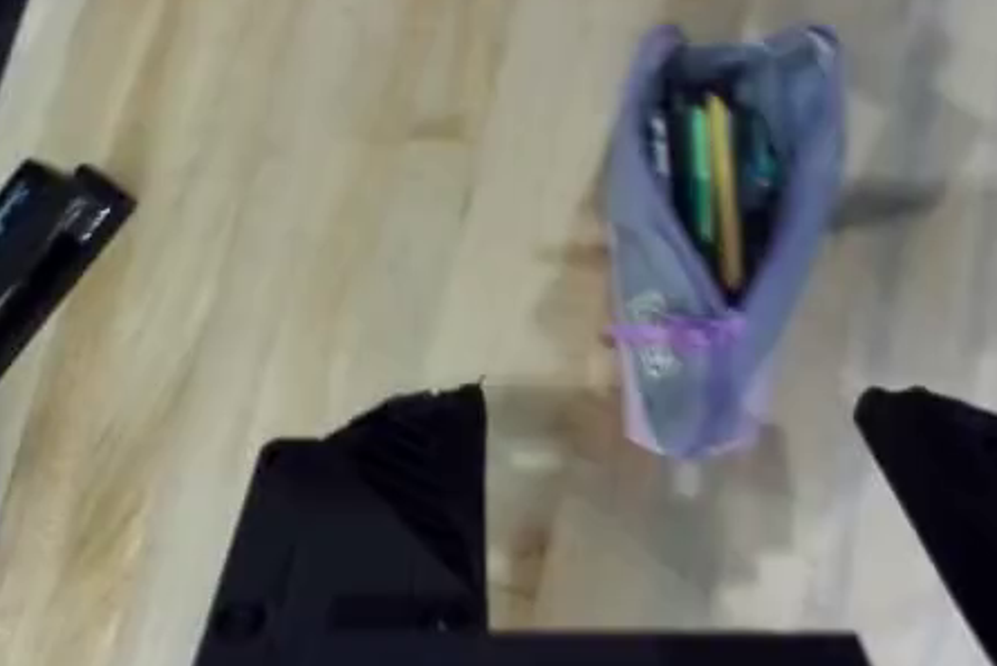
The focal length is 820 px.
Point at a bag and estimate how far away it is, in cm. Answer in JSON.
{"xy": [697, 341], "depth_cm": 36.6}
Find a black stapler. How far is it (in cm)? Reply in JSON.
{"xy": [54, 216], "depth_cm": 46.0}
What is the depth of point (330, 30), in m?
0.51
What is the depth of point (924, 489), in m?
0.18
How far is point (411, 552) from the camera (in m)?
0.13
